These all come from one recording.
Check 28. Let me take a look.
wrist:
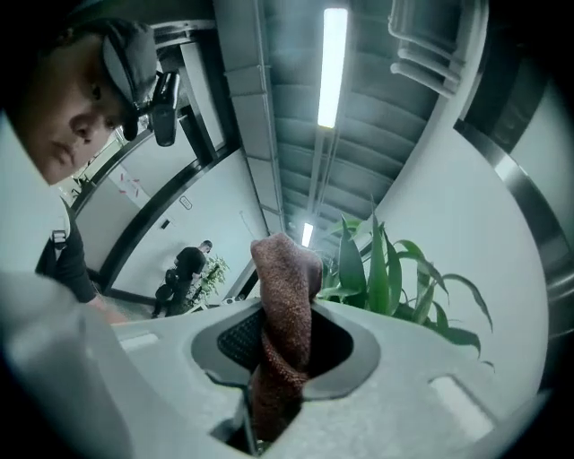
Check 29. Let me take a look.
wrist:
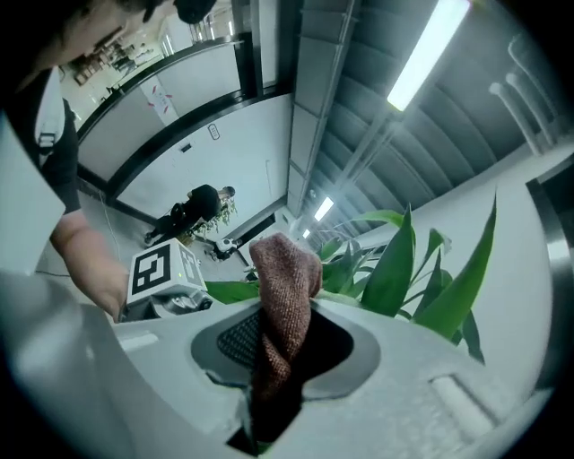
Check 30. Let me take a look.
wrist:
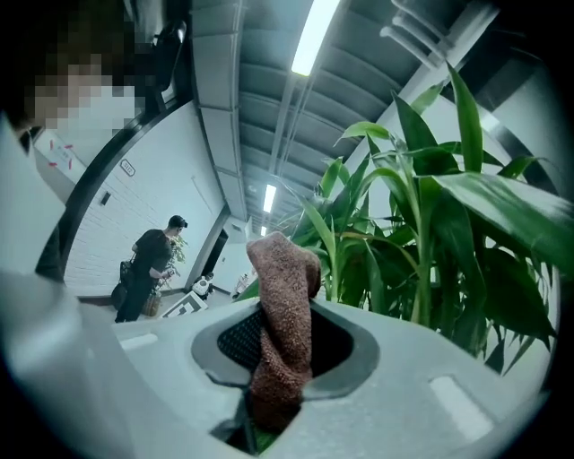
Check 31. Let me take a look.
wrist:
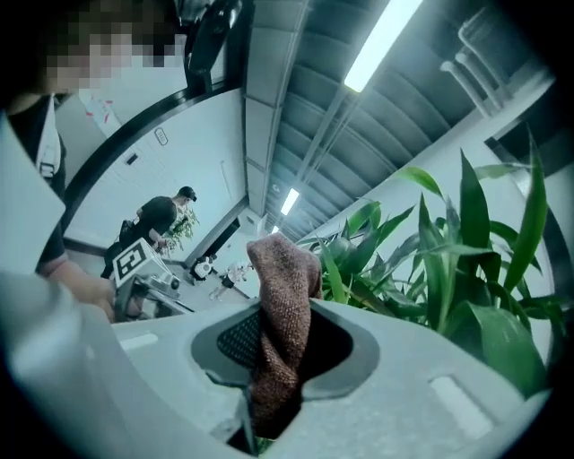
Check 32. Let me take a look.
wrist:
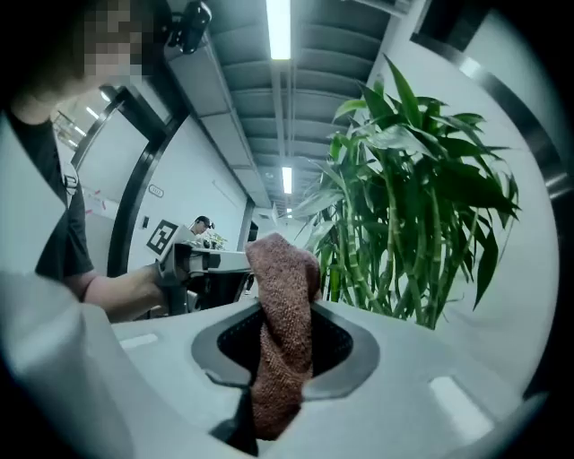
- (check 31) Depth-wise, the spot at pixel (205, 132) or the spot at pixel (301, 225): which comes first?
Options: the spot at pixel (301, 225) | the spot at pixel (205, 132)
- the spot at pixel (205, 132)
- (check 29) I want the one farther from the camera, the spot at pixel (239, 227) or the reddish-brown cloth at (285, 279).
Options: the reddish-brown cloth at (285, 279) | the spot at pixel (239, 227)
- the spot at pixel (239, 227)
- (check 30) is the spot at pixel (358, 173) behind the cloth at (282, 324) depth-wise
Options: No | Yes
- Yes
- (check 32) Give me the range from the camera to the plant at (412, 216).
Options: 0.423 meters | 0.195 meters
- 0.195 meters
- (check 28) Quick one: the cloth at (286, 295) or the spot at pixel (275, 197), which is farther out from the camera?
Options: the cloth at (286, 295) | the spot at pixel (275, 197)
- the spot at pixel (275, 197)
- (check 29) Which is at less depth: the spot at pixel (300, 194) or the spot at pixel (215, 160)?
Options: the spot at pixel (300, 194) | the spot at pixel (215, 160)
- the spot at pixel (215, 160)
